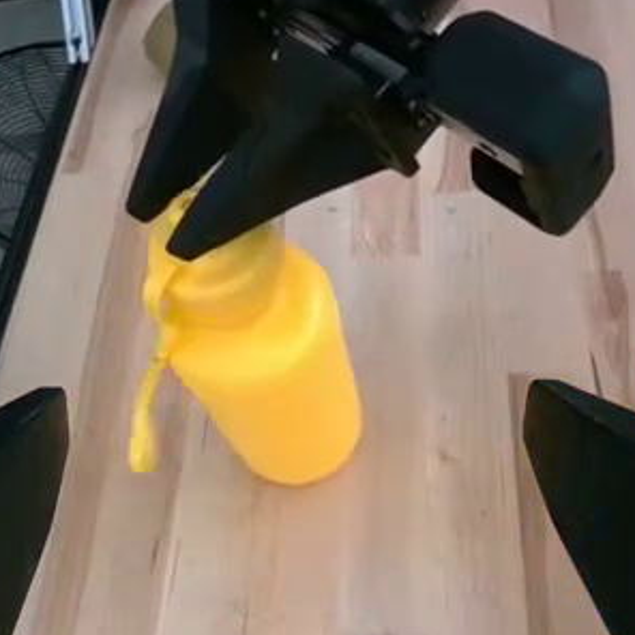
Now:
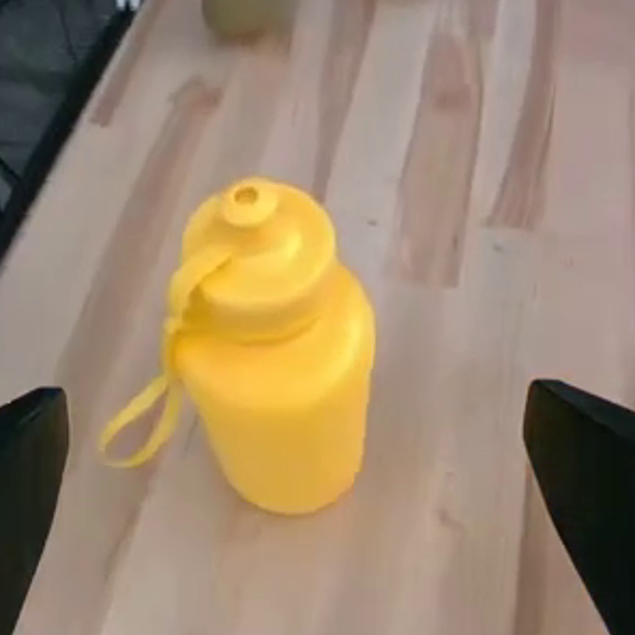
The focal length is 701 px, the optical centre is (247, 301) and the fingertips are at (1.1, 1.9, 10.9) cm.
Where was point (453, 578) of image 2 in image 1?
[460, 509]
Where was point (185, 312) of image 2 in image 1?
[162, 314]
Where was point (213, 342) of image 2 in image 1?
[192, 335]
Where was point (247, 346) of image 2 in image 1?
[221, 330]
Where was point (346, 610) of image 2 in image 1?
[370, 556]
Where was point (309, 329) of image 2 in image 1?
[271, 306]
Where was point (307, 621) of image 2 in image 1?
[338, 572]
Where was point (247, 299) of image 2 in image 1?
[209, 290]
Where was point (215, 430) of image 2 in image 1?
[219, 417]
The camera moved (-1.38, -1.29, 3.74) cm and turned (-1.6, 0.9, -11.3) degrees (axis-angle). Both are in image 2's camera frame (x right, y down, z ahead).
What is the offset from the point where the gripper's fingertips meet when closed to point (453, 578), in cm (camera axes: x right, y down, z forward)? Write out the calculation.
Match in image 1: (460, 509)
Lens distortion: small
Without the rotation = (460, 509) rotated by (1.6, -0.9, 11.3) degrees = (404, 523)
Parallax in y = 523 - 578 = -55 px
Pixels from centre = 523 - 301 = 222 px
Depth = (focal length × move down - pixels from centre × move ahead) / parallax = (701 × (-1.29) - 222 × 3.74) / (-55) = (-904.29 - 830.28) / (-55) = -1734.57 / (-55) = 31.5 cm
Right of the camera ≈ 9.4 cm
Down from the camera ≈ 12.5 cm
Offset = (right, down, depth) - fingertips = (9.4, 12.5, 31.5) - (1.1, 1.9, 10.9) = (8.3, 10.6, 20.6) cm
Between the fingers? no
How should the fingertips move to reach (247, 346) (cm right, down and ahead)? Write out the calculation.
Match in image 1: (221, 330)
Lens distortion: small
Without the rotation = (221, 330) rotated by (1.6, -0.9, 11.3) degrees = (207, 304)
Parallax in y = 304 - 346 = -42 px
Pixels from centre = 304 - 301 = 3 px
Depth = (focal length × move down - pixels from centre × move ahead) / parallax = (701 × (-1.29) - 3 × 3.74) / (-42) = (-904.29 - 11.22) / (-42) = -915.51 / (-42) = 21.8 cm
Right of the camera = (x - centre x) × depth / focal length = (247 - 247) × 21.8 / 701 = 0.0 cm
Down from the camera = (y - centre y) × depth / focal length = (346 - 301) × 21.8 / 701 = 1.4 cm
Offset = (right, down, depth) - fingertips = (0.0, 1.4, 21.8) - (1.1, 1.9, 10.9) = (-1.1, -0.5, 10.9) cm
Between the fingers? no
